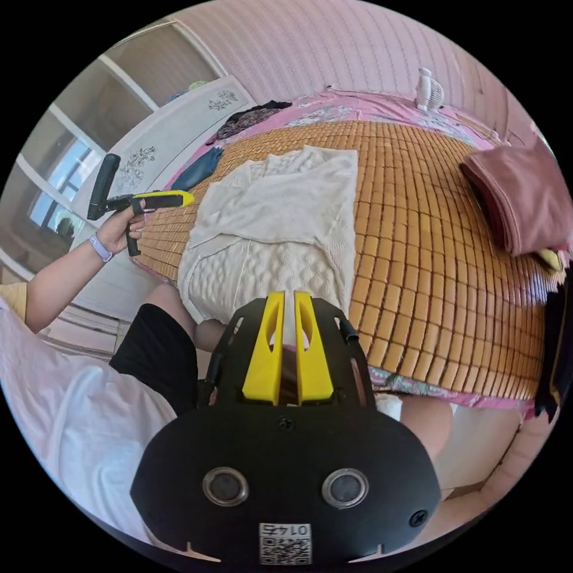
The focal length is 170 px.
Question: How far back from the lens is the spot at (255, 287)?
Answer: Approximately 0.297 m

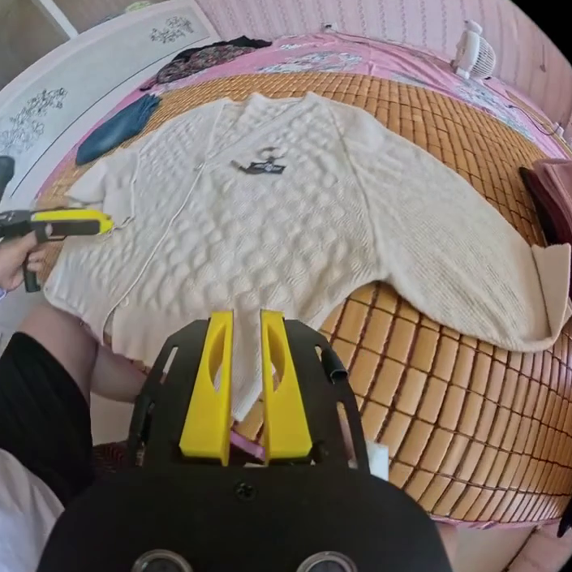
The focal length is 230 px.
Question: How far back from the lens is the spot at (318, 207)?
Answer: Approximately 0.258 m

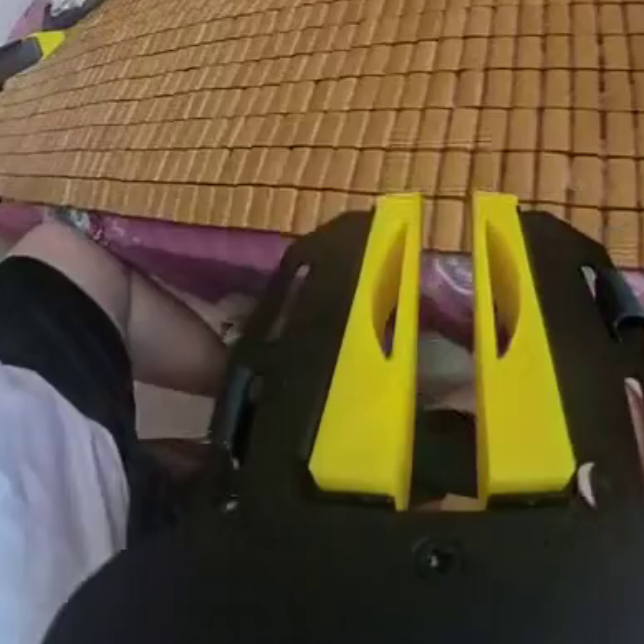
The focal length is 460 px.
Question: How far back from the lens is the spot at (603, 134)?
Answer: Approximately 0.277 m

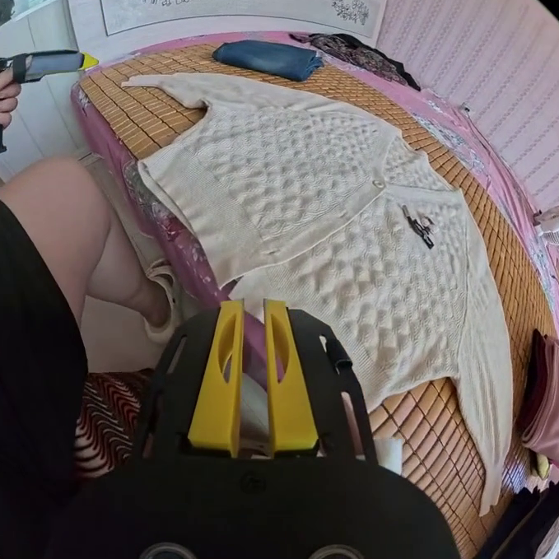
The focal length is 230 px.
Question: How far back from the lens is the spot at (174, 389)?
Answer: Approximately 0.065 m

